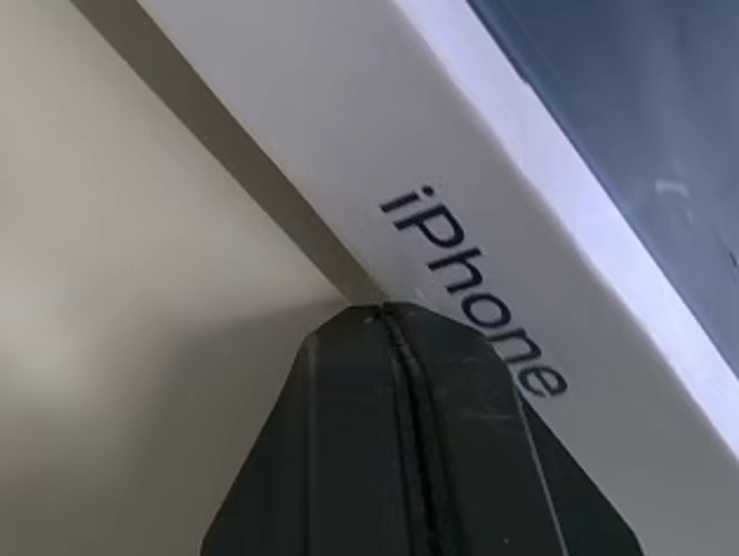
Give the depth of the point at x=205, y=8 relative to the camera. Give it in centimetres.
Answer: 7.8
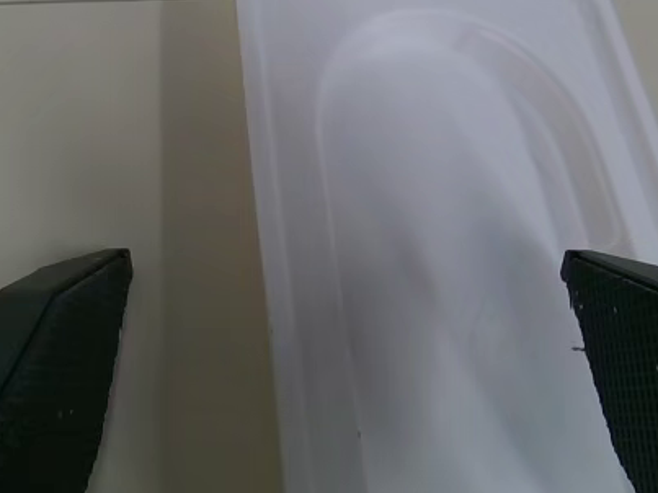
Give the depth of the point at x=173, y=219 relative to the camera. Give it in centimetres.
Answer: 10.3
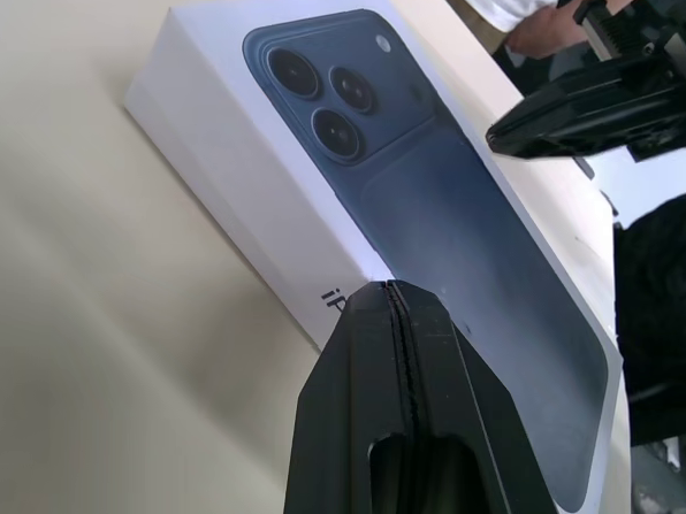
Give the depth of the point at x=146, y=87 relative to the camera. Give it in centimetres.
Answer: 11.6
